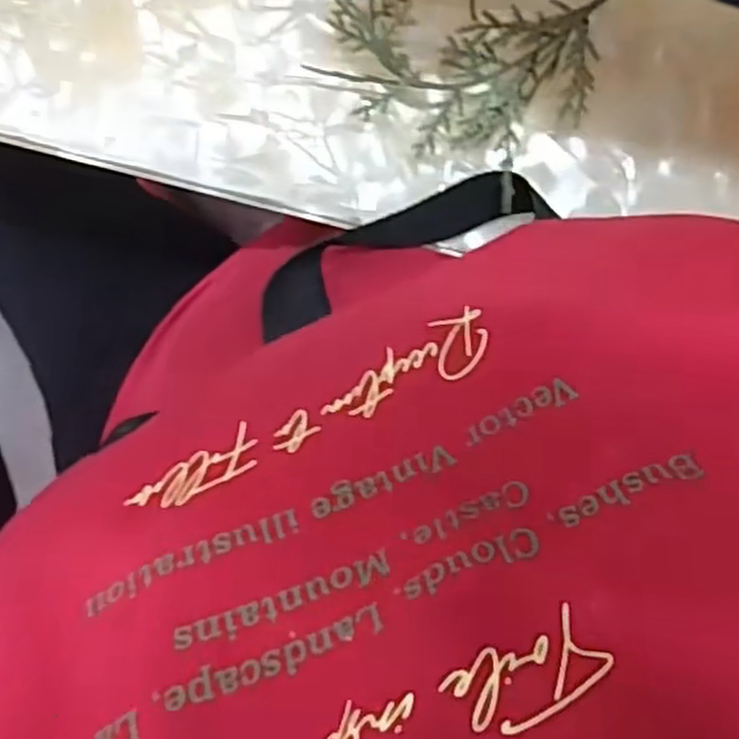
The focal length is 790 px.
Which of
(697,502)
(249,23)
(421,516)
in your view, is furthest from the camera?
(249,23)

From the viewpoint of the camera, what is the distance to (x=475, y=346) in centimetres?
18.5

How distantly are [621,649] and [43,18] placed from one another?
0.260 metres

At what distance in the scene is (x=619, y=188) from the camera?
0.272 m

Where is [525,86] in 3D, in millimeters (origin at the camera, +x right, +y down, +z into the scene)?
(52, -95, 251)

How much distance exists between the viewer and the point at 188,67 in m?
0.265

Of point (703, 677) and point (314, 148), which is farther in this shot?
point (314, 148)

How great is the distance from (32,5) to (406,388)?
0.196 meters

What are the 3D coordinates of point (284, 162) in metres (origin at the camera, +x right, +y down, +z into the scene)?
(-0.030, -0.075, 0.274)

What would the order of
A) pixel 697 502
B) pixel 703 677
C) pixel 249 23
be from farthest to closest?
1. pixel 249 23
2. pixel 697 502
3. pixel 703 677

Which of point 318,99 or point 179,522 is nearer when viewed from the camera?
point 179,522

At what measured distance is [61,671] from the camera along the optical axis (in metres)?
0.168

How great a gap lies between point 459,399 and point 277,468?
4.5cm

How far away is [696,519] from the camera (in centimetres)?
14.9

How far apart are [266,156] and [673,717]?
211 mm

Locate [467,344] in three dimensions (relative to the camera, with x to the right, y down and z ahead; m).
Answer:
(0.023, -0.007, 0.186)

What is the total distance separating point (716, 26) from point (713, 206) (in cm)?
6.1

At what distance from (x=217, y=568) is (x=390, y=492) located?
0.129ft

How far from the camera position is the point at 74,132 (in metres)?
0.272

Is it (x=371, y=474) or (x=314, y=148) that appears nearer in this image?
(x=371, y=474)

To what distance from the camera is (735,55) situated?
25.3 centimetres

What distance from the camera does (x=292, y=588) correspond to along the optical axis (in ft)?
0.552

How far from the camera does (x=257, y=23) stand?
260mm
